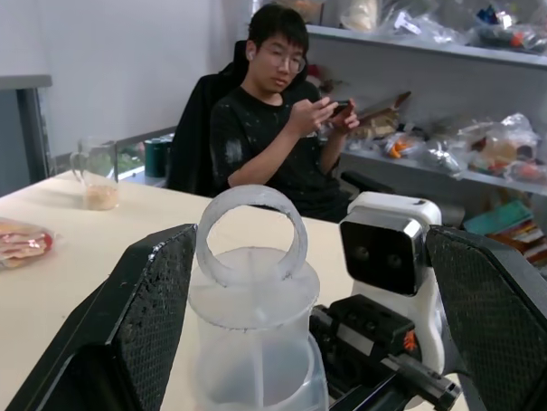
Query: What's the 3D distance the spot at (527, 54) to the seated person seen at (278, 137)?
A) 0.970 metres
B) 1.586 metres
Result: A) 0.970 metres
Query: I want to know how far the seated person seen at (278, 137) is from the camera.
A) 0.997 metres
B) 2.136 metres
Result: A) 0.997 metres
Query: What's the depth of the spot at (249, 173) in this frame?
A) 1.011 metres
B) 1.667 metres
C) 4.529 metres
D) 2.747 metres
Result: A) 1.011 metres
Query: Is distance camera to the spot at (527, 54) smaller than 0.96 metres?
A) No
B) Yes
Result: A) No
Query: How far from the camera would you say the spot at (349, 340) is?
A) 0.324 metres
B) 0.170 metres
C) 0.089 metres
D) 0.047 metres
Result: B) 0.170 metres
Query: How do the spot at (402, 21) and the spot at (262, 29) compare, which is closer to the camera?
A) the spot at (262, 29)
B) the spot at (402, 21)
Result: A) the spot at (262, 29)
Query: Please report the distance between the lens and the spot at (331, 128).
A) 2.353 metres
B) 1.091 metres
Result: B) 1.091 metres
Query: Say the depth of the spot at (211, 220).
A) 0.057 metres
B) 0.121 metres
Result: B) 0.121 metres
